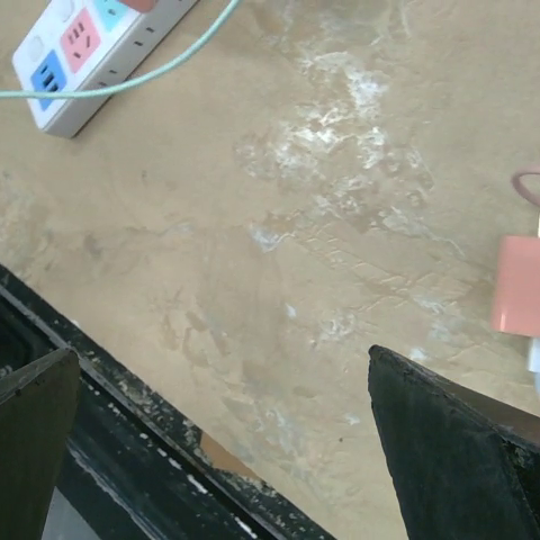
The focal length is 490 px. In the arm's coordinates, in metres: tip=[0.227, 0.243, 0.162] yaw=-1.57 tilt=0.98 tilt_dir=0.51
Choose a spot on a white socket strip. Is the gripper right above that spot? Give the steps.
White socket strip: pixel (90, 39)
Going straight down, the gripper lands at: (378, 324)
Gap right in the picture ≈ -0.190 m
Gap up in the picture ≈ 0.192 m
Picture right, in the arm's axes = (cos(yaw), sin(yaw)) = (cos(-1.57), sin(-1.57)) = (0.001, -1.000)
Picture up, in the arm's axes = (-sin(yaw), cos(yaw)) = (1.000, 0.001)
Move = gap right × picture right + gap up × picture up = -0.190 × (0.001, -1.000) + 0.192 × (1.000, 0.001) = (0.192, 0.190) m
Target = tip + move = (0.227, 0.243) + (0.192, 0.190) = (0.419, 0.433) m
Length of the move = √(0.192² + 0.190²) = 0.270 m
Lined up (within 0.02 m)? 0.270 ≥ 0.02, so no
